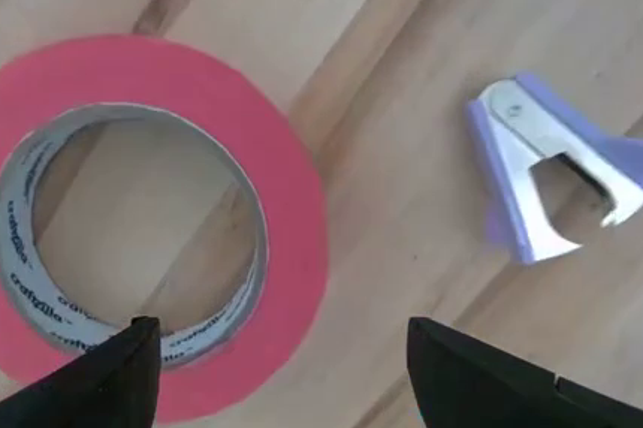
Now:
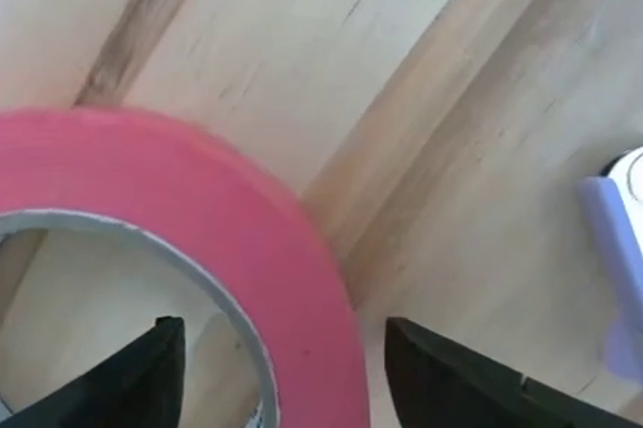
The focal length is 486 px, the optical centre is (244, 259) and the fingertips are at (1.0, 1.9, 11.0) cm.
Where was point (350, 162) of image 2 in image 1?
[317, 89]
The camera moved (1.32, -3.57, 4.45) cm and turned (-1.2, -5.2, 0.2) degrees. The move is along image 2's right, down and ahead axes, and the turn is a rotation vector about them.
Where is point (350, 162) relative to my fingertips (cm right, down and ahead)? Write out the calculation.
Same point in image 1: (317, 89)
Lens distortion: small
Corrected for the turn = (317, 89) rotated by (1.2, 5.2, -0.2) degrees = (363, 74)
Disparity in y = 74 - 162 = -88 px
Pixels from centre = 74 - 259 = -185 px
Depth = (focal length × move down - pixels from centre × move ahead) / disparity = (486 × (-3.57) - (-185) × 4.45) / (-88) = (-1735.02 - (-823.25)) / (-88) = -911.77 / (-88) = 10.4 cm
Right of the camera = (x - centre x) × depth / focal length = (350 - 244) × 10.4 / 486 = 2.3 cm
Down from the camera = (y - centre y) × depth / focal length = (162 - 259) × 10.4 / 486 = -2.1 cm
Offset = (right, down, depth) - fingertips = (2.3, -2.1, 10.4) - (1.0, 1.9, 11.0) = (1.3, -4.0, -0.6) cm
Between the fingers? no
